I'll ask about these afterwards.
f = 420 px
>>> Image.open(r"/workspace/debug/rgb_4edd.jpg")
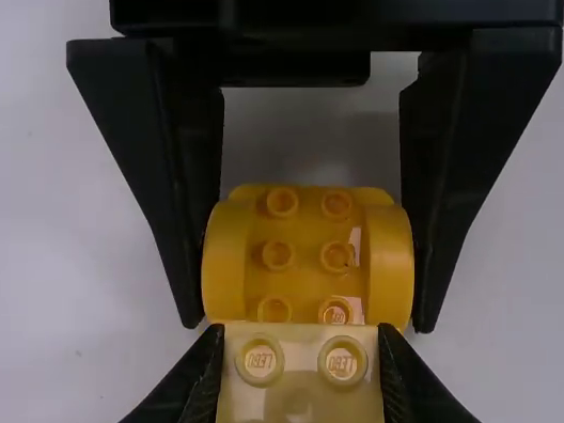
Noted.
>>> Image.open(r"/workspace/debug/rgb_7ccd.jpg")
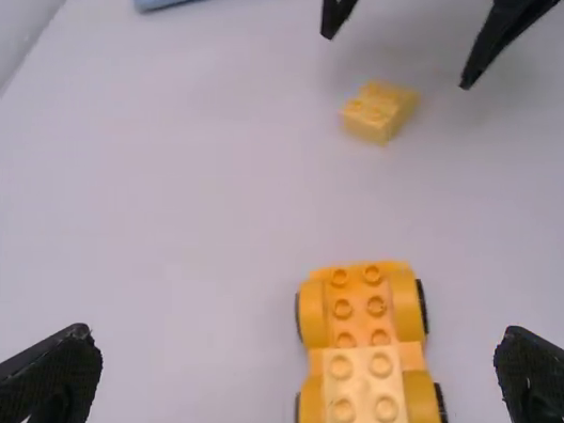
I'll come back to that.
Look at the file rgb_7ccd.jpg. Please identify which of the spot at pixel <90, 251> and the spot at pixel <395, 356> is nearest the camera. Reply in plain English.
Of the spot at pixel <90, 251> and the spot at pixel <395, 356>, the shallower in depth is the spot at pixel <395, 356>.
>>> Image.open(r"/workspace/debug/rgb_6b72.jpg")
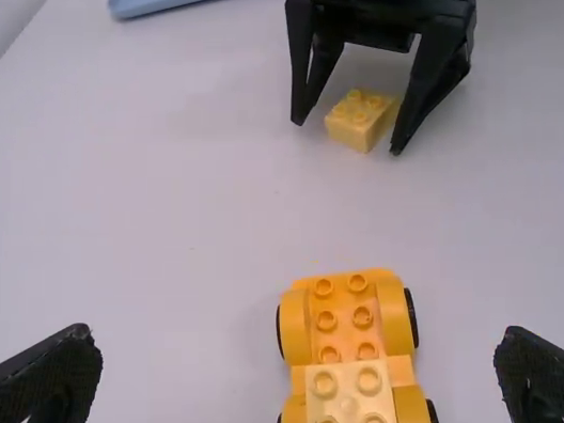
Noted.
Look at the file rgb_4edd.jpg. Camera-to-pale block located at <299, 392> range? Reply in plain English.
Relative to the camera, the pale block located at <299, 392> sits at a depth of 8.6 centimetres.
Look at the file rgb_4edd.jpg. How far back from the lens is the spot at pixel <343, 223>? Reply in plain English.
The distance between the lens and the spot at pixel <343, 223> is 10.5 centimetres.
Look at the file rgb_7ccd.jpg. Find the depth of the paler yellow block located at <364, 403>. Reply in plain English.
The paler yellow block located at <364, 403> has a depth from the camera of 16.1 centimetres.
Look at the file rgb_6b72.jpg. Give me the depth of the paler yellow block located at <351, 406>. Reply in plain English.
Relative to the camera, the paler yellow block located at <351, 406> sits at a depth of 14.9 centimetres.
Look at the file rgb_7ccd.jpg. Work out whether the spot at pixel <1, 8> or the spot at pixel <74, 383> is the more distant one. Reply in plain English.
Ranking the spot at pixel <1, 8> and the spot at pixel <74, 383> by depth, the farther comes out as the spot at pixel <1, 8>.
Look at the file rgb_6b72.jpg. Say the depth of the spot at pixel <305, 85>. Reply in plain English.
The spot at pixel <305, 85> sits 26.9 centimetres from the camera.
